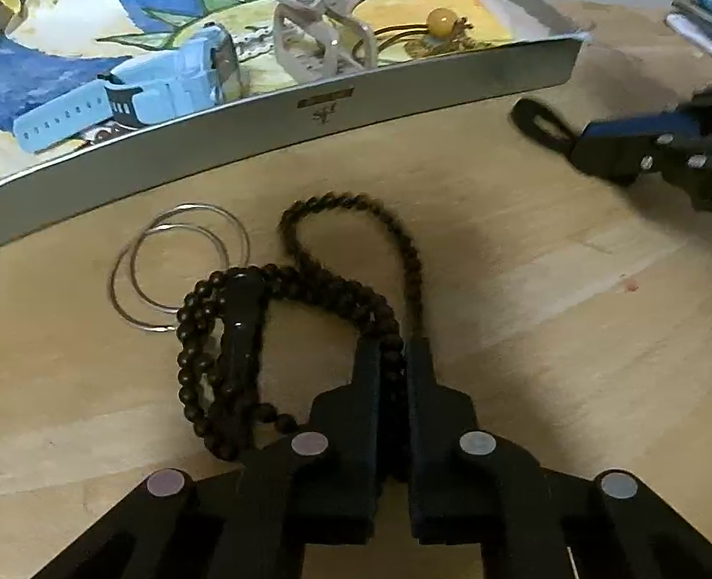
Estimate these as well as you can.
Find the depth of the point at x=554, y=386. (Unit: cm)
13.7 cm

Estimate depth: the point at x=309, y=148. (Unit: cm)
19.1 cm

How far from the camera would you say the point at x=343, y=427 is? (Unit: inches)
3.5 in

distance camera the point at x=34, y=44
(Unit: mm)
237 mm

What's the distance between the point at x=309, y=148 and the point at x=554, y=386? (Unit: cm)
13.5 cm

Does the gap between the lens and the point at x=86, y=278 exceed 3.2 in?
yes

